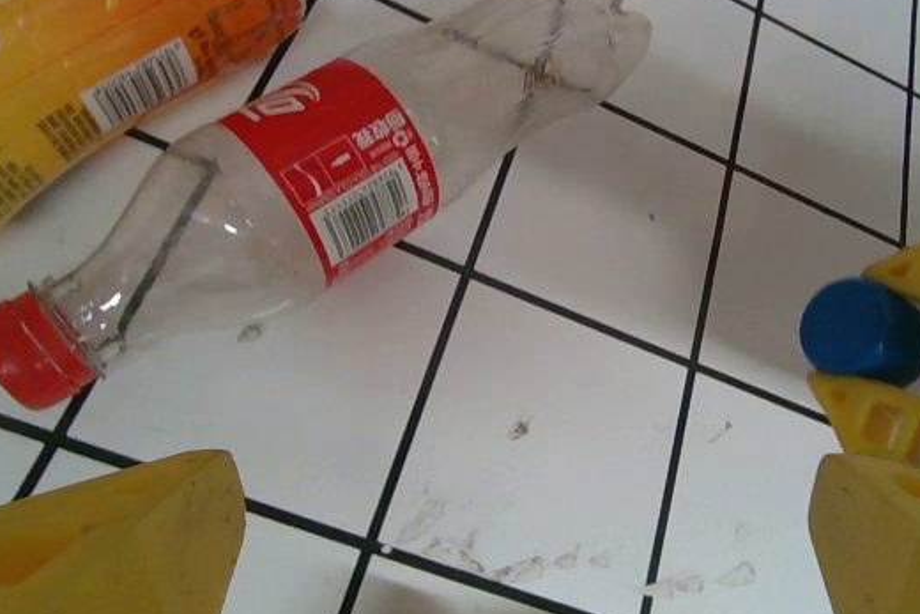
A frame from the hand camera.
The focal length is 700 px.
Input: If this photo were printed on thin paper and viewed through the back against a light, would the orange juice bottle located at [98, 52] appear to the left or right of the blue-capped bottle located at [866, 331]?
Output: Right
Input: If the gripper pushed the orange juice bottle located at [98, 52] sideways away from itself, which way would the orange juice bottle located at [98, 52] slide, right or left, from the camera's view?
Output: Left
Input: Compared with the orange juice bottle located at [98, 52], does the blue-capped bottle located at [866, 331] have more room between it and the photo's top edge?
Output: Yes
